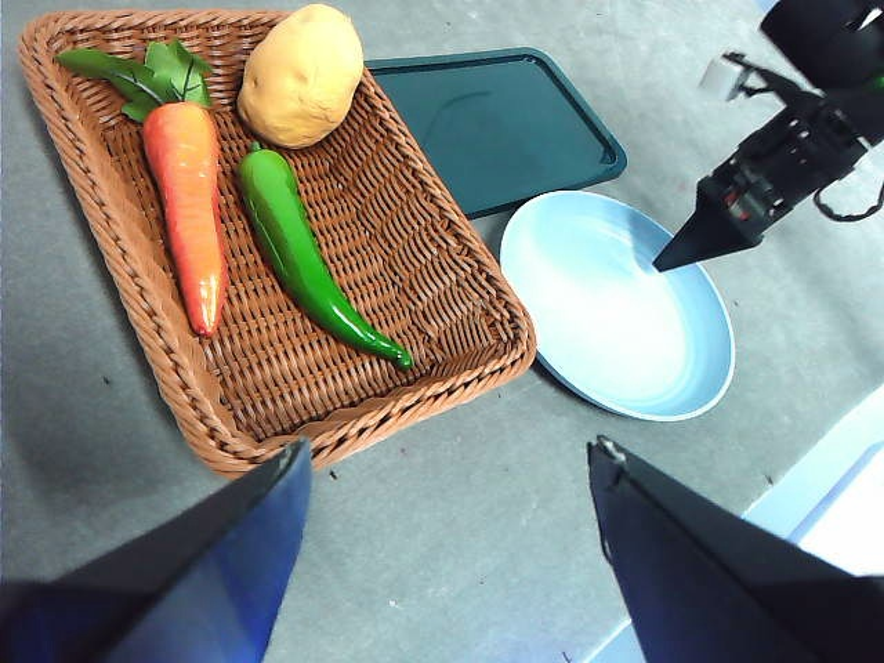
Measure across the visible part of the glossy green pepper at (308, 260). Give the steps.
Real size ≈ 13.5 cm
Edges: (244, 159), (366, 351)
Size in the image = √((366 − 244)² + (351 − 159)²) = 227 px
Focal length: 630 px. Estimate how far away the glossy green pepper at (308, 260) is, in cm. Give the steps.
Distance = focal length × real size / size in the image = 630 × 13.5 / 227 = 37.5 cm
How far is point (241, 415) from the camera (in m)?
0.321
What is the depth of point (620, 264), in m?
0.516
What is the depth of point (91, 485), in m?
0.291
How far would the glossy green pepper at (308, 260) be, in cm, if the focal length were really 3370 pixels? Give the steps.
Distance = focal length × real size / size in the image = 3370 × 13.5 / 227 = 200.4 cm
